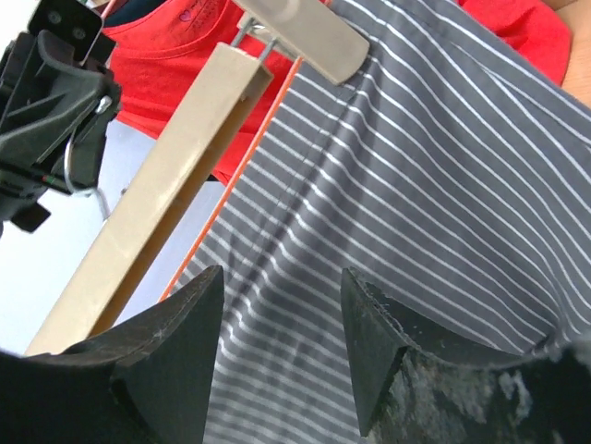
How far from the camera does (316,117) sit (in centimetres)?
16.0

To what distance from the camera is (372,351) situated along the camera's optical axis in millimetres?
92

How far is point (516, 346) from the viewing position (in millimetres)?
199

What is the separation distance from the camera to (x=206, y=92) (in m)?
0.161

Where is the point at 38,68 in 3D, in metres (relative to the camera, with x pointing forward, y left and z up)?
(0.254, 0.167, 0.099)

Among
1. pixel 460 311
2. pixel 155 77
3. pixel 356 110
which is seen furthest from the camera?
pixel 155 77

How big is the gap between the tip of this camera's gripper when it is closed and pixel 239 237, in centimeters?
2.7

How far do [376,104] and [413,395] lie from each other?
121mm

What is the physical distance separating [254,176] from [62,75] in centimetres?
16.3

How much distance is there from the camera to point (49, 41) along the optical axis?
0.258 m

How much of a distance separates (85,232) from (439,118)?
719mm

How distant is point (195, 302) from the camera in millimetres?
101

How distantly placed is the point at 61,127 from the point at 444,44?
0.629 feet

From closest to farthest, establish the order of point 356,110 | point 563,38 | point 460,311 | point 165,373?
1. point 165,373
2. point 356,110
3. point 460,311
4. point 563,38

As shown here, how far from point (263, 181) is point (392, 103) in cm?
5.9

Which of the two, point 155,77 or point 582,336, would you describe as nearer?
point 582,336

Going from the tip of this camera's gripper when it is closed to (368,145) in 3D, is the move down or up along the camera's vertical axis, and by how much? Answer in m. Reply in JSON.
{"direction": "up", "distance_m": 0.049}

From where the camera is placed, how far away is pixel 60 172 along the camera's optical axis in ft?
0.801

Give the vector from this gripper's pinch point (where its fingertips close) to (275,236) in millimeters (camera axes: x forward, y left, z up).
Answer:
(16, 3, 13)

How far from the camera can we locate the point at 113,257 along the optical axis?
170 millimetres

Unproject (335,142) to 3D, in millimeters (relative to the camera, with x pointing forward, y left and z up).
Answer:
(160, -16, 31)

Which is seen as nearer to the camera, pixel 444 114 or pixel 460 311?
pixel 444 114

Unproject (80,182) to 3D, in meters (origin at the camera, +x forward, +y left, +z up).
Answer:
(0.252, 0.138, 0.025)

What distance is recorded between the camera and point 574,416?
0.034 m

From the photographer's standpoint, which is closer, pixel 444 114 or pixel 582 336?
pixel 444 114

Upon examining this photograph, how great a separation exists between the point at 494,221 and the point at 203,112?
0.436 feet

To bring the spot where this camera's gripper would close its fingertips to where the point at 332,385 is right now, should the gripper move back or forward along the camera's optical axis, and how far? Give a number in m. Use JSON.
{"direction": "forward", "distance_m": 0.034}
